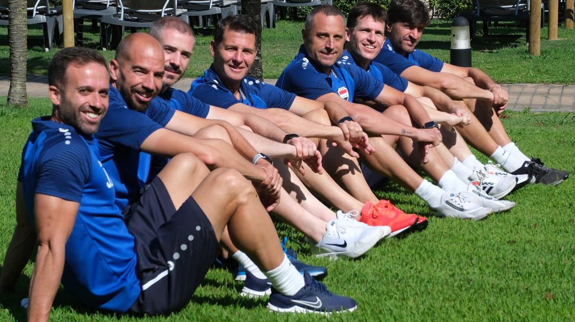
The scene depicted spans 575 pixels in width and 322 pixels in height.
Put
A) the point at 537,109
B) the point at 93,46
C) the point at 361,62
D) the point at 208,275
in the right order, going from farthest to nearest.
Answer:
the point at 93,46 > the point at 537,109 > the point at 361,62 > the point at 208,275

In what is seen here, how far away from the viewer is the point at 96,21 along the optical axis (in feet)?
71.4

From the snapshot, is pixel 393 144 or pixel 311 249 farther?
pixel 393 144

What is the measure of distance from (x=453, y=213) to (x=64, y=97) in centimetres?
325

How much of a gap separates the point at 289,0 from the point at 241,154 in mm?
17368

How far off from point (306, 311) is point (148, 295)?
2.44 ft

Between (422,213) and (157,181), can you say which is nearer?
(157,181)

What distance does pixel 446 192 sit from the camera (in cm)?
601

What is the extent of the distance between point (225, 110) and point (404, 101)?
1.74 metres

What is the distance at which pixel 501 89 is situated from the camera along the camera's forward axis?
7259 millimetres

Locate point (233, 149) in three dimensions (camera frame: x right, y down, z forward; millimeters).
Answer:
(-278, -62, 4301)

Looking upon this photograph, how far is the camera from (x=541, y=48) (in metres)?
16.7

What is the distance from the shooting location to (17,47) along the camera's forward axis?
9871 millimetres

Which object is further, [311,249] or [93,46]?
[93,46]

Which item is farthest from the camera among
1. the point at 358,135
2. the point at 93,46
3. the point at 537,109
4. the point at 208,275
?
the point at 93,46

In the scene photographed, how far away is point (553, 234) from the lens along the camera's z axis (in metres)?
5.50

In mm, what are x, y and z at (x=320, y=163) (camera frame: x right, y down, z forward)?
(209, 15, 5258)

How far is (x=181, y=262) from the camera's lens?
12.1 feet

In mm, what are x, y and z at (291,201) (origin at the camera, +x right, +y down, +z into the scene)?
(24, 243, 4981)

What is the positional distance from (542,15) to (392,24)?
50.0ft

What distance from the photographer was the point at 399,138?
637 centimetres

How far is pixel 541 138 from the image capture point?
8.85 meters

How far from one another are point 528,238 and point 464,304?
153 centimetres
